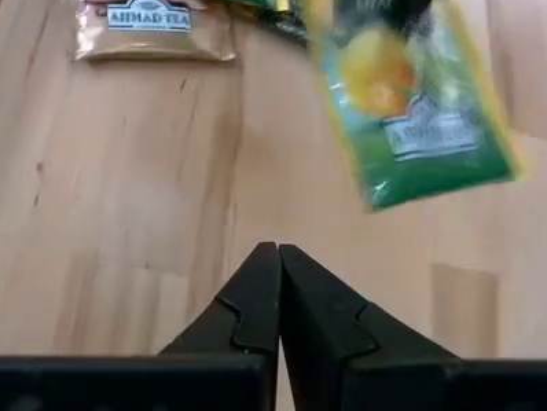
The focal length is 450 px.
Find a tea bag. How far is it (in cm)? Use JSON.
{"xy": [140, 21], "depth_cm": 17.5}
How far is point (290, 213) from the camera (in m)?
0.17
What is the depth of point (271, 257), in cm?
9.7
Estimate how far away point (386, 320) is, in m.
0.07
